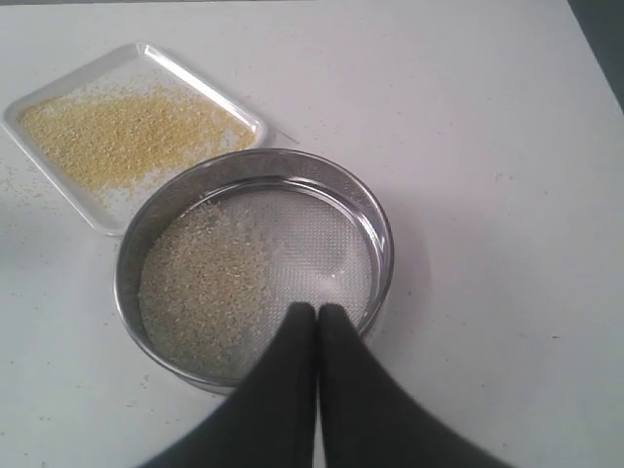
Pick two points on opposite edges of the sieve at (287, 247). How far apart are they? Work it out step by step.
True size ≈ 21.7 cm
Opposite edges: (121, 316), (381, 208)
Apparent size = √((381 - 121)² + (316 - 208)²) = 282 px
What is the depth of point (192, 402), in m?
0.342
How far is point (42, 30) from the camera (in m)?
0.614
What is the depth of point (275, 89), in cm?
54.3
